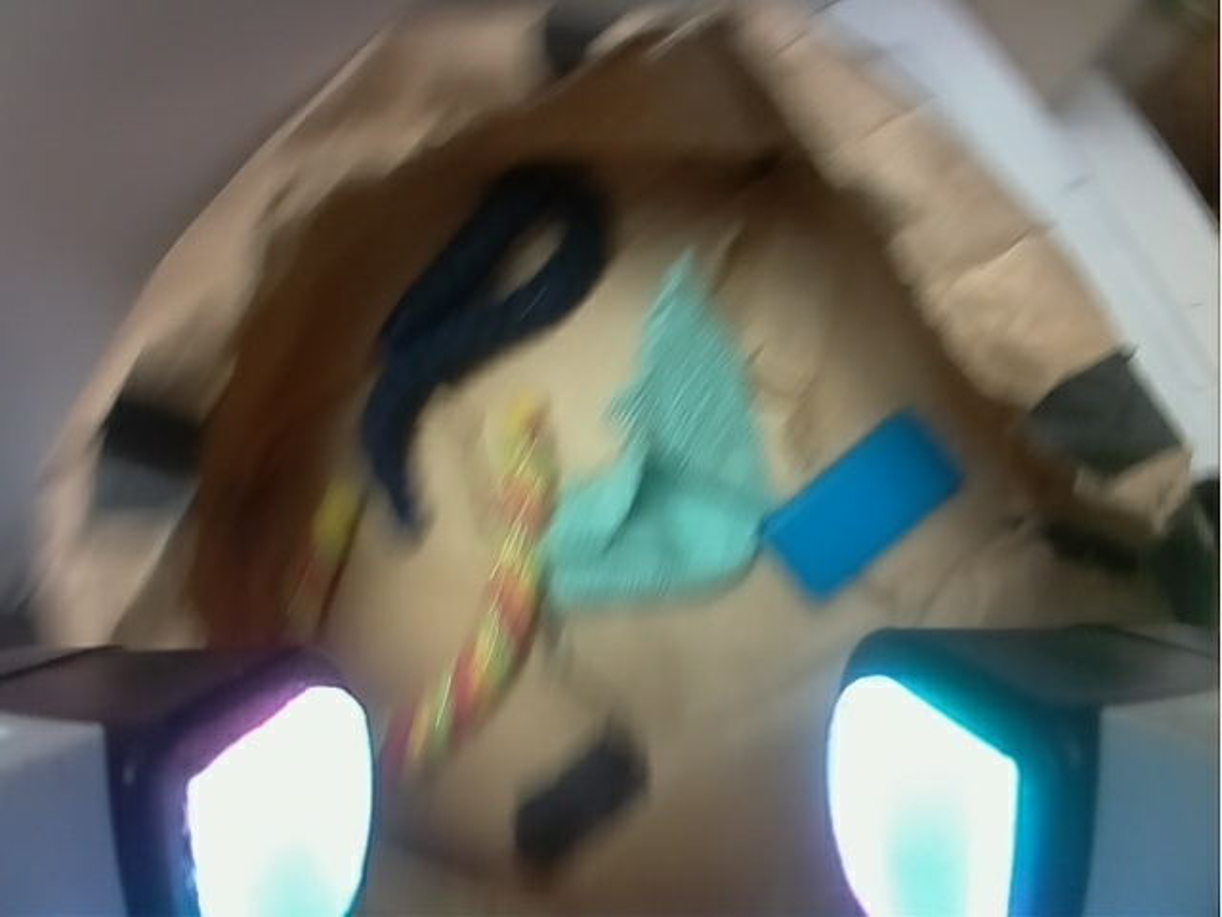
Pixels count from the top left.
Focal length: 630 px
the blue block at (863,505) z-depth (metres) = 0.196
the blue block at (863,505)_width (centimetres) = 3.1
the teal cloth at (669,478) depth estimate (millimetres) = 198
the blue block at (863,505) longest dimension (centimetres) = 6.2
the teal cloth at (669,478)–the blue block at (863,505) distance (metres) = 0.062
